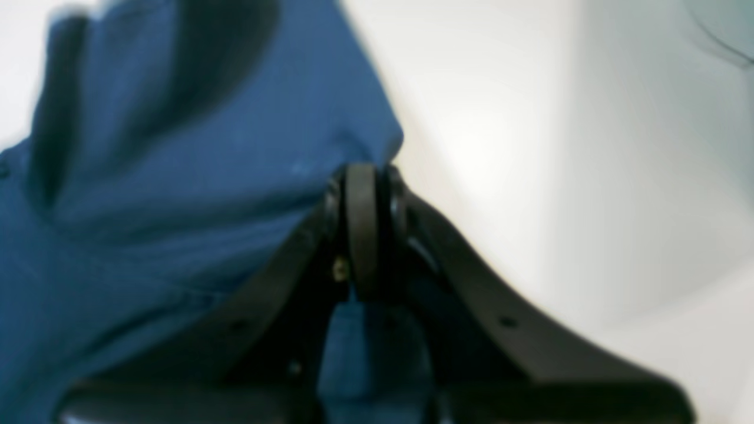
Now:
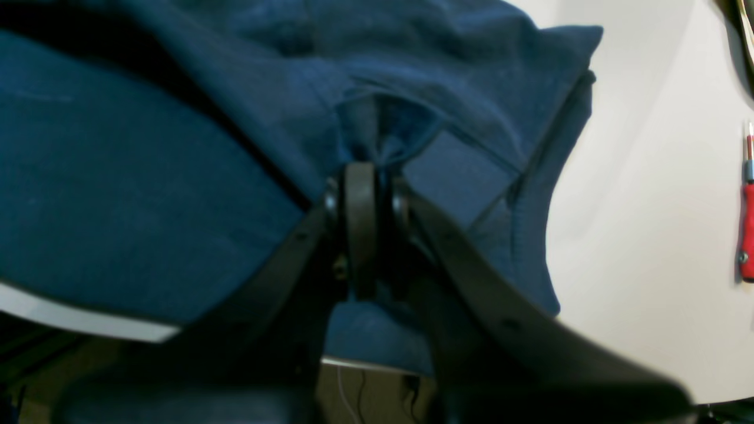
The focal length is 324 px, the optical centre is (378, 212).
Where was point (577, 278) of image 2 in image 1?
out of view
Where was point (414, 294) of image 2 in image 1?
on the gripper
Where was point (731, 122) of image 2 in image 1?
out of view
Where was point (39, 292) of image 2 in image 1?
out of view
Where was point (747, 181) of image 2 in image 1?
out of view
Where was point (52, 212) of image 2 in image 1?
out of view
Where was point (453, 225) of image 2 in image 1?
on the gripper
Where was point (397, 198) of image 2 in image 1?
on the gripper
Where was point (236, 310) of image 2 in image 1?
on the gripper
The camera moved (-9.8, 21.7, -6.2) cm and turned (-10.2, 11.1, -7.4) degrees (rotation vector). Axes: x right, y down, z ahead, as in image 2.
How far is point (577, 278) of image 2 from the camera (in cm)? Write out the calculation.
In image 1: out of view, so can't triangulate
Depth ≈ 21.1 cm
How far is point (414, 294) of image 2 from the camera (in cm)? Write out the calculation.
In image 1: it moves with the camera, so can't triangulate
Depth ≈ 9.4 cm
